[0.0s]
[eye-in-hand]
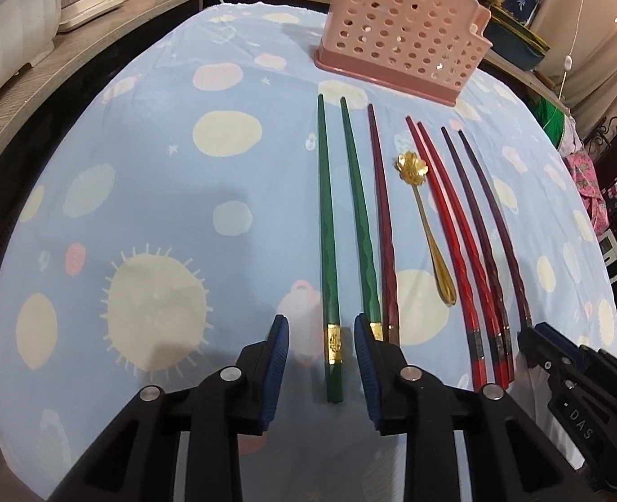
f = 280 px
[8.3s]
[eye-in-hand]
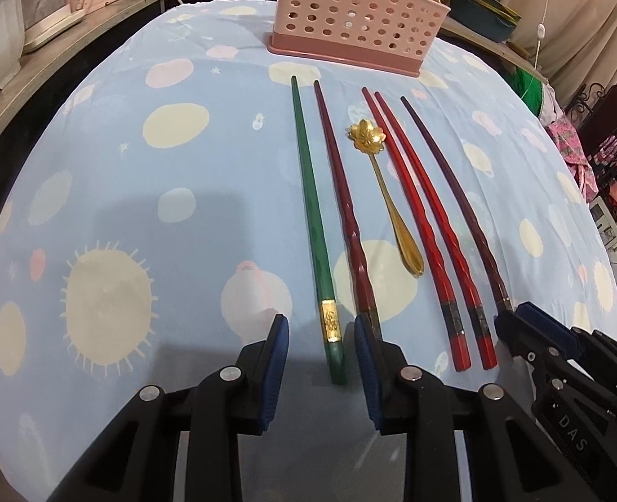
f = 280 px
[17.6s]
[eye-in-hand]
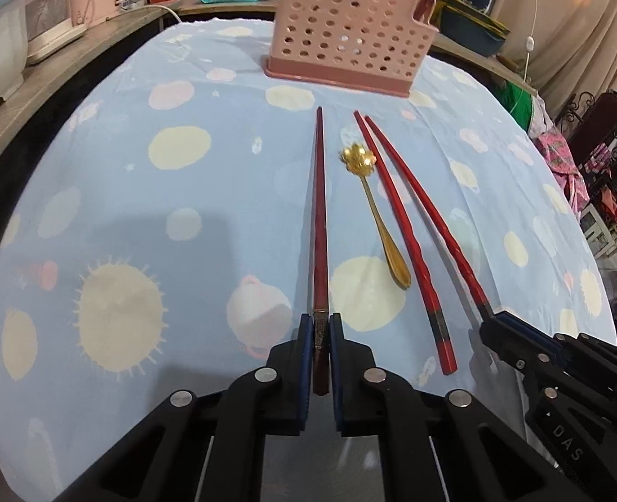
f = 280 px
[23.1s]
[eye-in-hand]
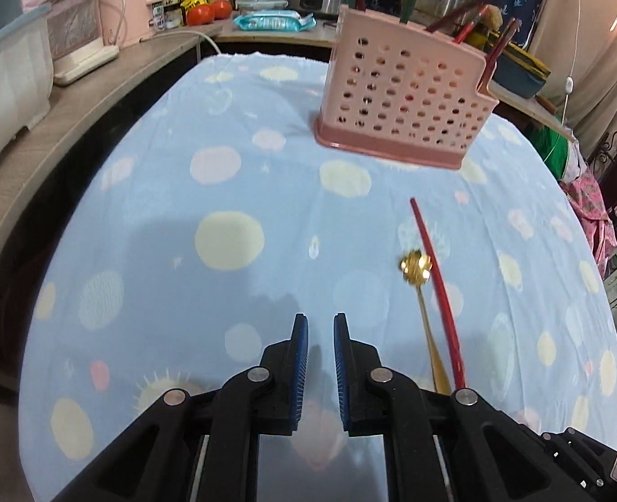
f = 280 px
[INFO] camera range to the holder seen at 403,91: 22 cm
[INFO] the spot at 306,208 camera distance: 22 cm
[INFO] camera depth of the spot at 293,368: 9 cm
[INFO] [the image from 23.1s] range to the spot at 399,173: 27 cm
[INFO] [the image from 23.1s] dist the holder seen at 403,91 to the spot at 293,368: 25 cm
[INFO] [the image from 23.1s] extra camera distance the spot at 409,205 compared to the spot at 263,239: 4 cm
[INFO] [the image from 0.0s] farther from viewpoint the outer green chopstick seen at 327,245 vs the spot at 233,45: the spot at 233,45
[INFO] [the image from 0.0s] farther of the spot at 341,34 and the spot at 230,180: the spot at 341,34
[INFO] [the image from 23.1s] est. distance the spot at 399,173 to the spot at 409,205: 4 cm
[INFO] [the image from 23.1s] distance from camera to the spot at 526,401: 15 cm
